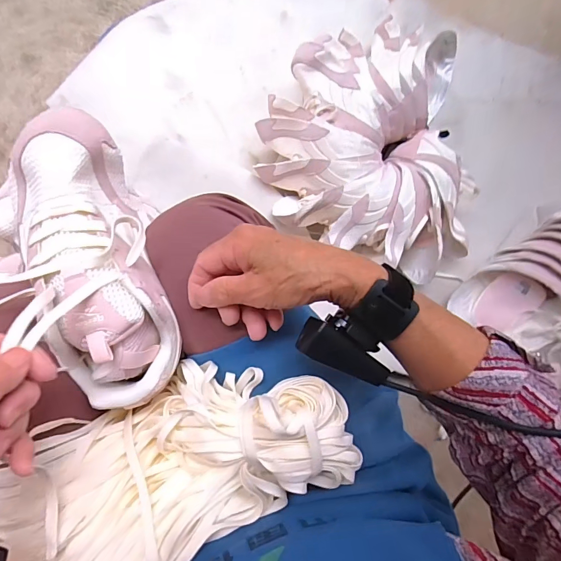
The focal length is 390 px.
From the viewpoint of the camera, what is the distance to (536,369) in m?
0.275

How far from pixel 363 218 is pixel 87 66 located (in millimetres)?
597

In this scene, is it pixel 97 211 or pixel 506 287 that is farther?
pixel 506 287

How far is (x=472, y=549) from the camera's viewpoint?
0.835ft

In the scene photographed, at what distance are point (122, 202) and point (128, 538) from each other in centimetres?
27.7

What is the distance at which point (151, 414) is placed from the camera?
35.2 cm

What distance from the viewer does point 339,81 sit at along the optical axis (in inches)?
26.01

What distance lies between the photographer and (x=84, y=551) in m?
0.290

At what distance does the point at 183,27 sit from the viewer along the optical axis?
0.818 metres

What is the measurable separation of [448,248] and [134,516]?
2.217 ft

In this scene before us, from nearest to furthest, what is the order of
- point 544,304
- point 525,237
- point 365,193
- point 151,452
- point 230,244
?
point 230,244, point 151,452, point 365,193, point 544,304, point 525,237

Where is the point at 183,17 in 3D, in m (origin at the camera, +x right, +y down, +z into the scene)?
(-0.207, -0.561, 0.824)

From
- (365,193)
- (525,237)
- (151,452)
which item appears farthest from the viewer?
(525,237)

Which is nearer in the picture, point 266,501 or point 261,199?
point 266,501

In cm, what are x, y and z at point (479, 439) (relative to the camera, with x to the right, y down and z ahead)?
(14.4, 11.5, 28.0)

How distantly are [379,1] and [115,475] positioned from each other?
1.004 meters

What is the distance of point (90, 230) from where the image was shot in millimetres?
304

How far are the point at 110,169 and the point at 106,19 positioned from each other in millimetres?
691

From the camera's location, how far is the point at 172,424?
1.045 ft

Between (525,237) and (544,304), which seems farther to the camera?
(525,237)

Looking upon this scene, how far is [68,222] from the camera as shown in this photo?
0.301 metres

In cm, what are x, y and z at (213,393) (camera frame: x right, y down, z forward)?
(-5.9, 9.9, 33.8)

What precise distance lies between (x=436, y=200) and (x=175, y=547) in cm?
63.2
